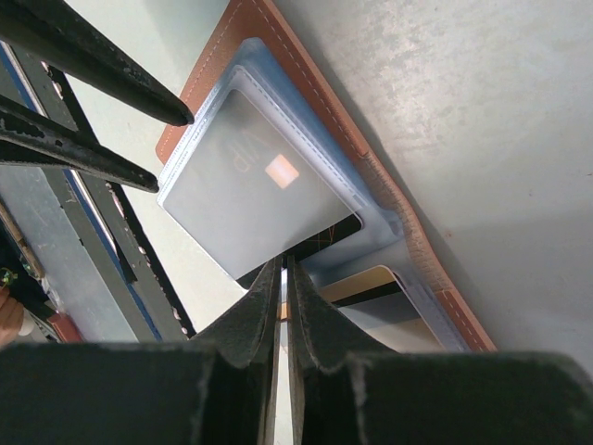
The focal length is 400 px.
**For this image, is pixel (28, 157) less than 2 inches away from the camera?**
no

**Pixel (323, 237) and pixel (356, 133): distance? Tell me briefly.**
Roughly 1.4 inches.

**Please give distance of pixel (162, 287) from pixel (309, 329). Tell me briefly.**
About 8.6 inches.

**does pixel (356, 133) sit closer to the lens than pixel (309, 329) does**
no

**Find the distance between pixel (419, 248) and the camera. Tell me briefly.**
It's roughly 4.4 inches from the lens.

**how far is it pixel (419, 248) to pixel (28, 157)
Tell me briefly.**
Roughly 4.8 inches.

